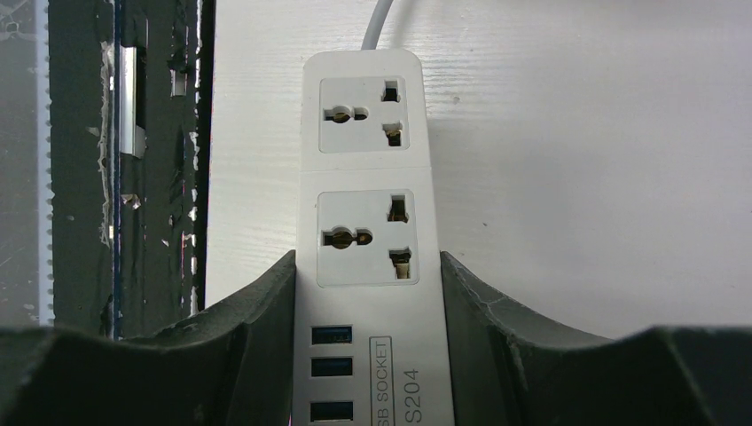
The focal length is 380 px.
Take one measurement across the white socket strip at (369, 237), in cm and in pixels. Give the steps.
True size ~ 4.7 cm
Endpoints: (297, 237), (436, 237)
Apparent size = 436 - 297 = 139 px
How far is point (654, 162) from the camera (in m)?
0.193
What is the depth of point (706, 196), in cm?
18.9
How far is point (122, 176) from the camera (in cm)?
25.6
